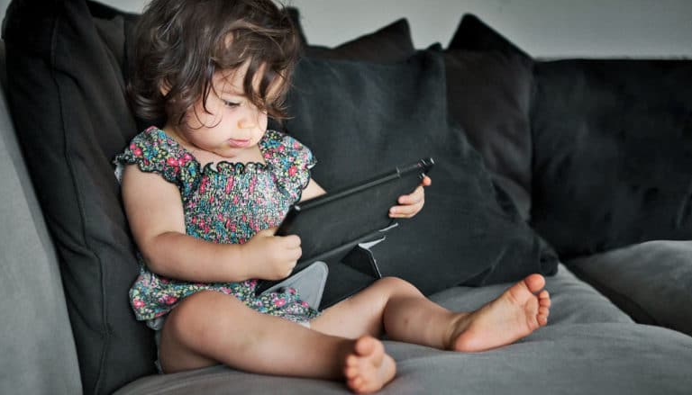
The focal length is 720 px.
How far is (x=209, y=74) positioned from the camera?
1.17 m

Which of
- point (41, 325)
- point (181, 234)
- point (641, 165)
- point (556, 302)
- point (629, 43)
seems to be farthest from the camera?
point (629, 43)

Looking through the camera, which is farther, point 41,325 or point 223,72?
point 223,72

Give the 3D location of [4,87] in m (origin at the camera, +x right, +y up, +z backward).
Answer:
(-0.52, 0.17, -1.11)

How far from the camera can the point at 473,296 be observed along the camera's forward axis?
1.44m

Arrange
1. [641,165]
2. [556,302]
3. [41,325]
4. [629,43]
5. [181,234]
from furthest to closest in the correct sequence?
[629,43] → [641,165] → [556,302] → [181,234] → [41,325]

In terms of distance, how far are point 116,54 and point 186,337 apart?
561 millimetres

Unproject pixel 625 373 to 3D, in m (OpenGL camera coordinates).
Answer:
(0.37, -0.23, -0.96)

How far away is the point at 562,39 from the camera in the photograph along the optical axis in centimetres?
259

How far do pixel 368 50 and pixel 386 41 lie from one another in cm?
7

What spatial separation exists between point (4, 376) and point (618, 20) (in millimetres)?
2336

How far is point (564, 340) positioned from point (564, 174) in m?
0.92

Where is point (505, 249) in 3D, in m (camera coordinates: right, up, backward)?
(0.34, -0.11, -1.52)

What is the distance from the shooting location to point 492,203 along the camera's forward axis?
158cm

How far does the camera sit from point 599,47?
258cm

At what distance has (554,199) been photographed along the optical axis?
194cm

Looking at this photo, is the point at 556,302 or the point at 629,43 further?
the point at 629,43

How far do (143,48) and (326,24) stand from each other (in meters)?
1.26

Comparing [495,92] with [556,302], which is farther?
[495,92]

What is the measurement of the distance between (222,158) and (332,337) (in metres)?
0.43

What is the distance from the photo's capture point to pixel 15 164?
40.0 inches

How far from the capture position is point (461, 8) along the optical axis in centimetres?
252

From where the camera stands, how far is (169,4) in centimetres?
121
